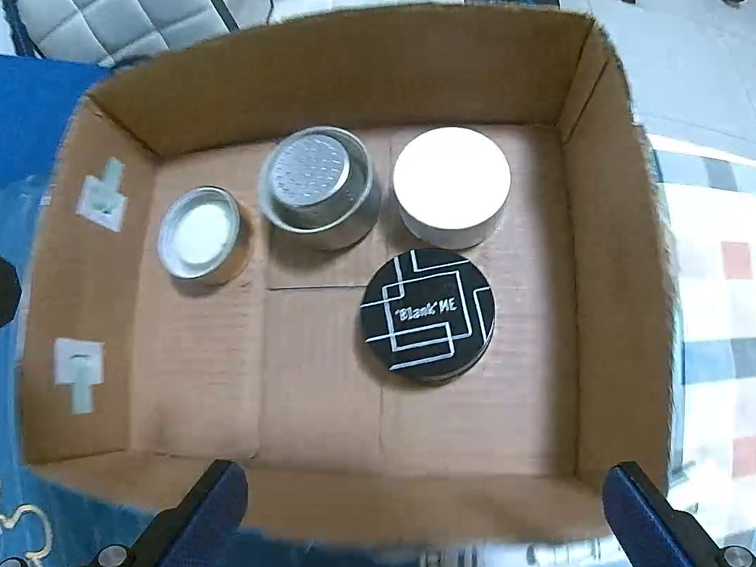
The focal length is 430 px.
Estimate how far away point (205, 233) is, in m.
0.258
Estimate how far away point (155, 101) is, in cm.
22.0
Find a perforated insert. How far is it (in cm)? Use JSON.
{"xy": [317, 187], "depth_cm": 22.6}
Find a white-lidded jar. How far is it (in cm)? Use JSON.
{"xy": [452, 184], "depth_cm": 23.3}
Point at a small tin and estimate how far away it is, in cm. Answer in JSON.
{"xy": [202, 231], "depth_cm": 25.8}
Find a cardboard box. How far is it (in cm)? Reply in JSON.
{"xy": [616, 257], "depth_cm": 19.9}
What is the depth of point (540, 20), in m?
0.175
